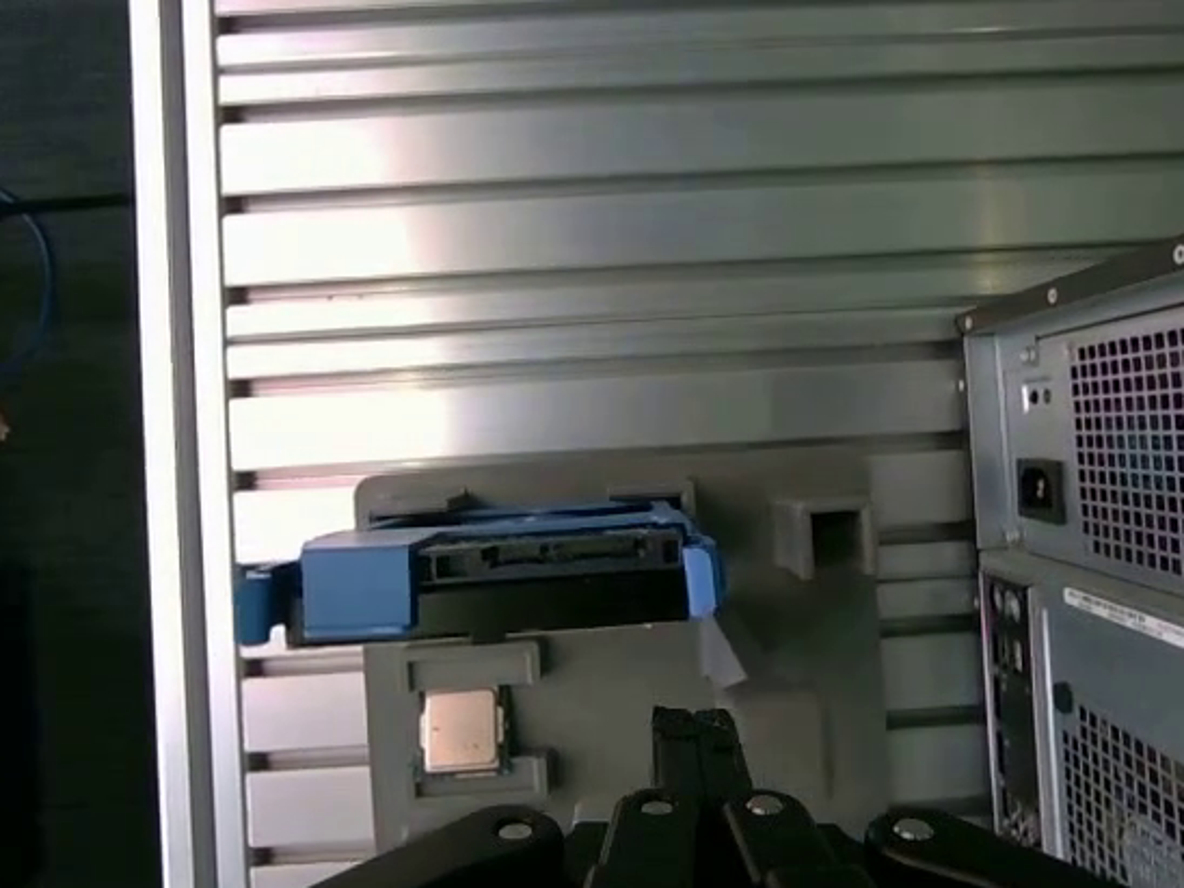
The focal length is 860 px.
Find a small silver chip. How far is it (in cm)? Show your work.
Pixel: (463, 722)
Opposite edges: (420, 732), (502, 732)
Span in pixels = 502 - 420 = 82 px
Actual span: about 3.3 cm
Distance = focal length * actual span / span in pixels = 860 * 3.3 / 82 = 34.6 cm
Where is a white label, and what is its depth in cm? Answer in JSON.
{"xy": [1131, 619], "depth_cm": 25.2}
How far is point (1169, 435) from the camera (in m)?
0.255
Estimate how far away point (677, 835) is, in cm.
10.1
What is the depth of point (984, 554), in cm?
35.5
